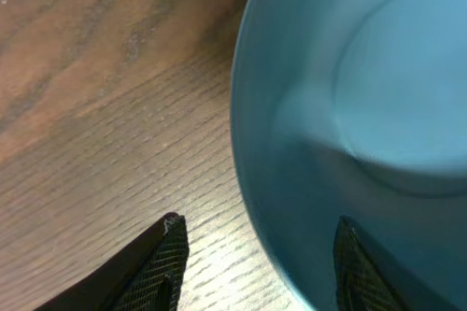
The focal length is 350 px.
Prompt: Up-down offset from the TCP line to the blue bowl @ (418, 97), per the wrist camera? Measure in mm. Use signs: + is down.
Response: -17

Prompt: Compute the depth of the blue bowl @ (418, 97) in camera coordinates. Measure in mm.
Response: 148

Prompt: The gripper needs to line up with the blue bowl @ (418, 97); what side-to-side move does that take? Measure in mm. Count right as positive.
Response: 68

